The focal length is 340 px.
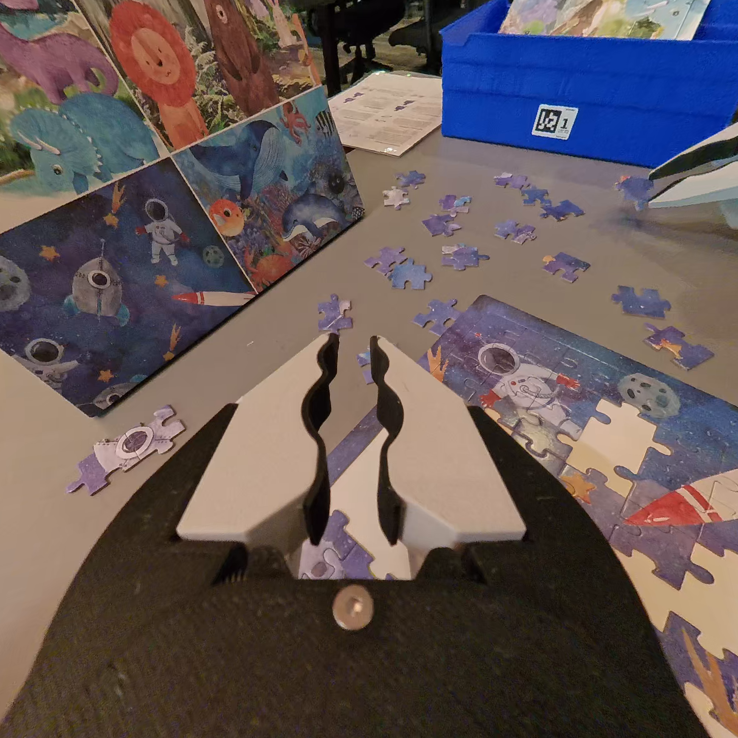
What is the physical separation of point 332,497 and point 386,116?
1.824ft

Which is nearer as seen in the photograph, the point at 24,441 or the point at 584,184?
the point at 24,441

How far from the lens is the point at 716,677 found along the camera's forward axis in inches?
5.60

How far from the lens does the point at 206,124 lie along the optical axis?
9.47 inches

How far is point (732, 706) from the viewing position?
137 mm

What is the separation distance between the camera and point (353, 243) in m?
0.336

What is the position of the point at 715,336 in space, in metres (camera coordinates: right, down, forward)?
(0.241, -0.023, 0.248)

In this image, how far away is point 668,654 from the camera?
14.7 centimetres

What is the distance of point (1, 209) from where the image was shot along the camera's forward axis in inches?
7.01

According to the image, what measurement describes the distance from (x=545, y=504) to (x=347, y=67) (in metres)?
3.272

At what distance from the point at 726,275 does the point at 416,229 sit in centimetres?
25.3

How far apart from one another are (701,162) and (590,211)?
78mm

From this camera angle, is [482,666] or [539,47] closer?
[482,666]

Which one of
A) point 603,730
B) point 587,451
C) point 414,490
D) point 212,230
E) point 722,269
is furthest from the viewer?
point 722,269

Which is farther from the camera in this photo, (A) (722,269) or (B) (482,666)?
(A) (722,269)

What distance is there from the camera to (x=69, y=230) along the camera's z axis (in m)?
0.199

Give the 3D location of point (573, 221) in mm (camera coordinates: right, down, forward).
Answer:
(195, -141, 337)

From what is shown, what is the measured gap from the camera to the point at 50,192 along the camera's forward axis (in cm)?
19.1

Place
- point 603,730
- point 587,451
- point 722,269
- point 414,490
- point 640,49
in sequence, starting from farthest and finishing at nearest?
point 640,49 → point 722,269 → point 587,451 → point 414,490 → point 603,730

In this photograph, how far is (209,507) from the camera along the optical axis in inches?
2.63

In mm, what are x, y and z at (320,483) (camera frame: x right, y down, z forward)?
(-11, 25, 74)

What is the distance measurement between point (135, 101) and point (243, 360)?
17.3cm

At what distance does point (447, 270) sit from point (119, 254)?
0.248 metres
